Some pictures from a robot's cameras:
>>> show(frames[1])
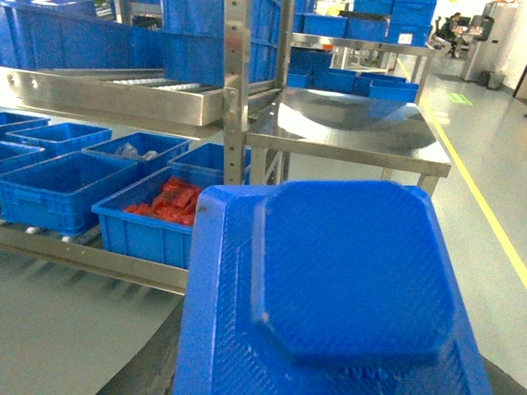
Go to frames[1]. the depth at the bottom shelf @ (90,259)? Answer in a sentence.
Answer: From where the picture was taken, the bottom shelf @ (90,259) is about 109.7cm away.
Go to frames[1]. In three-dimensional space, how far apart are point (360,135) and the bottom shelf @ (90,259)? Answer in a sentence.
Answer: As the crow flies, point (360,135) to the bottom shelf @ (90,259) is 95.1cm.
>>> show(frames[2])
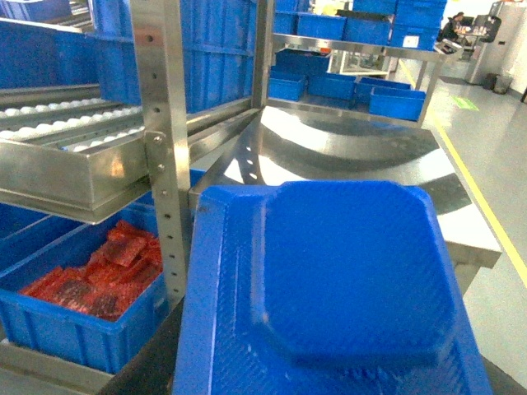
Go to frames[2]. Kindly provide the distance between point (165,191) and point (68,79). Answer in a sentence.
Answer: Measured in 3D, the distance from point (165,191) to point (68,79) is 68.7cm.
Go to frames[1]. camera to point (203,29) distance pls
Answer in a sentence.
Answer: Seen from the camera, point (203,29) lies at a depth of 113.0cm.
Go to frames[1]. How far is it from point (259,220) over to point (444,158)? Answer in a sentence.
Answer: The actual distance between point (259,220) and point (444,158) is close to 91.2cm.
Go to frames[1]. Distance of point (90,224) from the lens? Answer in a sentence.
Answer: The depth of point (90,224) is 120.8cm.
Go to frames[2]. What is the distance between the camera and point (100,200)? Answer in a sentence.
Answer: Point (100,200) has a depth from the camera of 46.5cm.
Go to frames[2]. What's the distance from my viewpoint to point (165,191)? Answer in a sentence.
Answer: From where the picture was taken, point (165,191) is about 58.4cm away.
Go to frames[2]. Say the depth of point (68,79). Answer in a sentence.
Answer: The z-distance from the camera to point (68,79) is 99.3cm.
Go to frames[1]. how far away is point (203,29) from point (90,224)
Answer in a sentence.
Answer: The straight-line distance between point (90,224) and point (203,29) is 80.2cm.
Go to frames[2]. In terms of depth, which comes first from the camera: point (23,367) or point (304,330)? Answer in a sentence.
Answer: Of point (23,367) and point (304,330), the shallower in depth is point (304,330).
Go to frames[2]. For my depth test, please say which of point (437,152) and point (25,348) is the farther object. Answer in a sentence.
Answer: Of point (437,152) and point (25,348), the one sitting further away is point (437,152).
